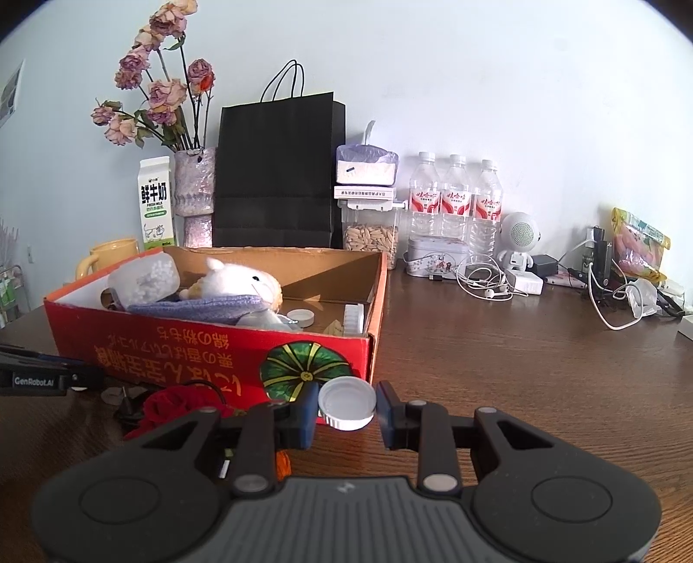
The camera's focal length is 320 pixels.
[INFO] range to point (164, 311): 19.3 centimetres
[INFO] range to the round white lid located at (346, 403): 12.5 centimetres
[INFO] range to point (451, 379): 26.4 centimetres
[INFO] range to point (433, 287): 49.2 centimetres
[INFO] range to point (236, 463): 6.1 centimetres
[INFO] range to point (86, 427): 17.2 centimetres
